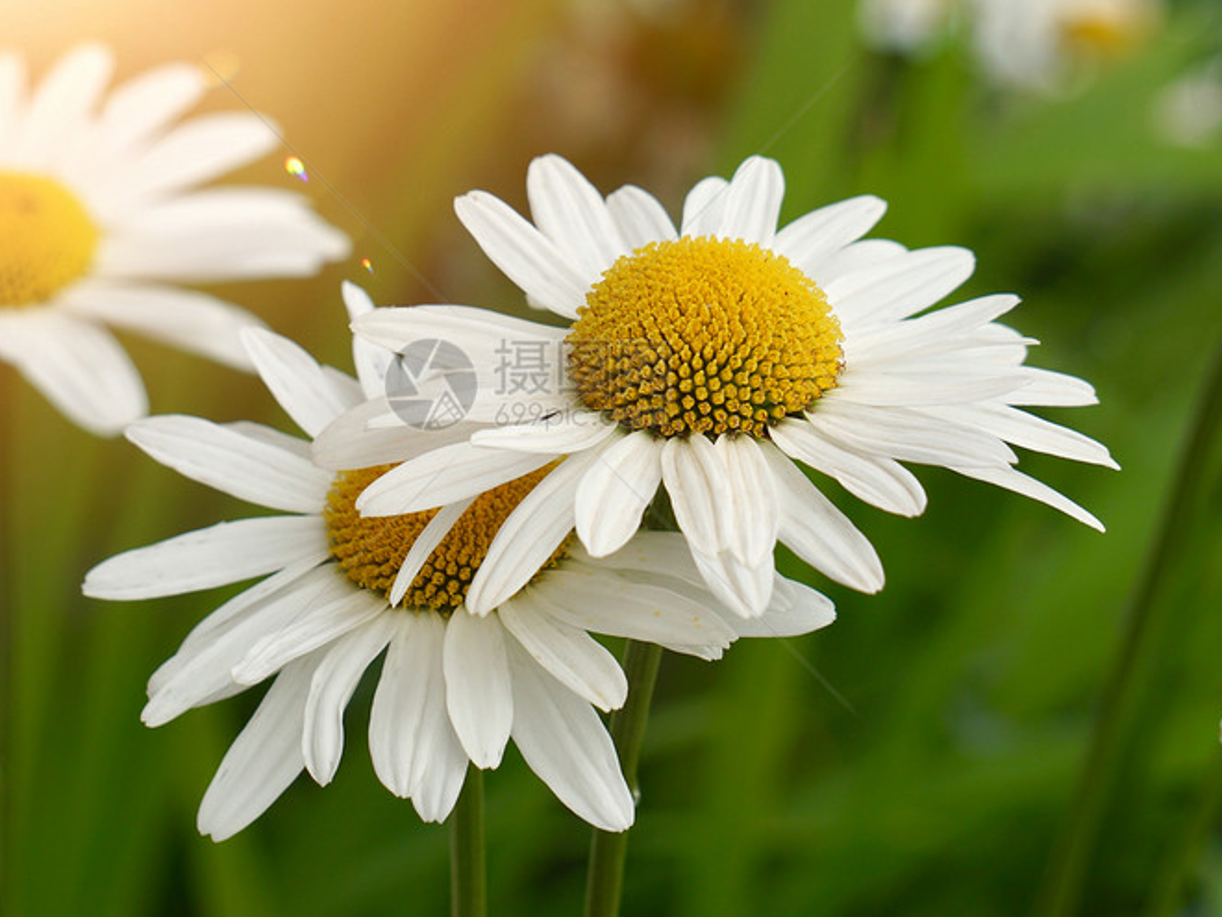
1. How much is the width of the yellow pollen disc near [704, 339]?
roughly 20 millimetres
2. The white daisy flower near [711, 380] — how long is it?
roughly 56 millimetres
